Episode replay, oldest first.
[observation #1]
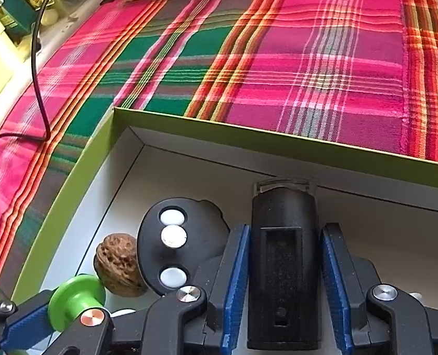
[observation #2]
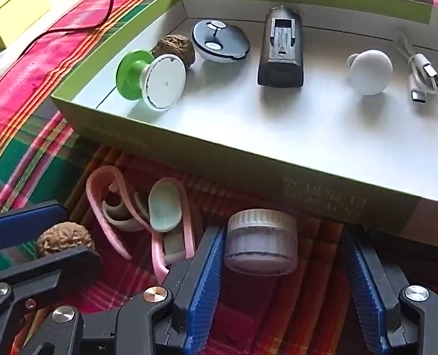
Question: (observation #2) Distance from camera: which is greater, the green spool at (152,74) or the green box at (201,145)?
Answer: the green spool

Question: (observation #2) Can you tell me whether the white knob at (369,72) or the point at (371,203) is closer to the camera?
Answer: the point at (371,203)

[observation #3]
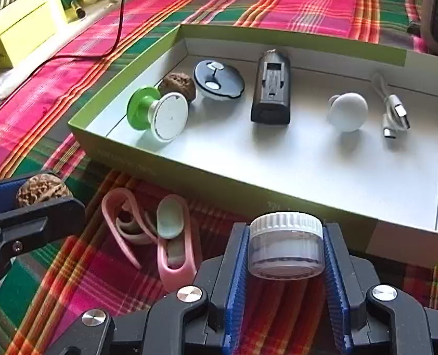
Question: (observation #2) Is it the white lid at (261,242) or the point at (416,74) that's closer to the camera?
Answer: the white lid at (261,242)

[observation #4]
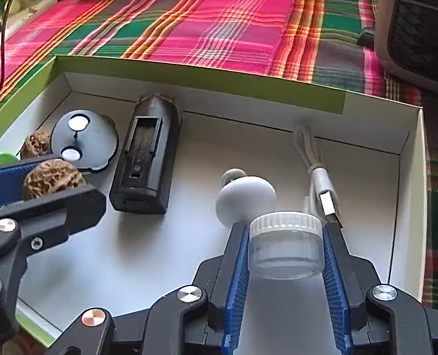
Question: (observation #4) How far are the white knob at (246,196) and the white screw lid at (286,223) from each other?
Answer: 0.026 meters

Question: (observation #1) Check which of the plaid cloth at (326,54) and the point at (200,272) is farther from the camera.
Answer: the plaid cloth at (326,54)

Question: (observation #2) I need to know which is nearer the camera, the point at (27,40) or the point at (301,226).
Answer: the point at (301,226)

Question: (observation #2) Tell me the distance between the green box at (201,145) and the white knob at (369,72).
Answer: 0.097 meters

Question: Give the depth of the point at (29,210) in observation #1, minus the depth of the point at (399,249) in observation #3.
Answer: 0.086 meters

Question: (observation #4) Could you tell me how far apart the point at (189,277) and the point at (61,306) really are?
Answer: 0.066 meters

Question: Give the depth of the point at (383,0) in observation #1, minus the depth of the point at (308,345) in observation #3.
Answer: 0.066 meters

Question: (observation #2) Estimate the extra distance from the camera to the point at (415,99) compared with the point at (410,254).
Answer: 0.034 meters

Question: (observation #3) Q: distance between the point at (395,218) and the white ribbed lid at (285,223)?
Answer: 0.086 meters

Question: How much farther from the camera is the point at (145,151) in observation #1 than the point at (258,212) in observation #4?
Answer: 0.062 meters

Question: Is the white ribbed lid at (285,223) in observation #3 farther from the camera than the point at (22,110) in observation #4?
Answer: nope

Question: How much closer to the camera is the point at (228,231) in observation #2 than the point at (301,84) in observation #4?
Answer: 0.026 meters

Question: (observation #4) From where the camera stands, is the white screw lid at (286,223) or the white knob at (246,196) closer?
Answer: the white screw lid

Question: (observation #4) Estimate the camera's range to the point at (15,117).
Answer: 0.186 meters

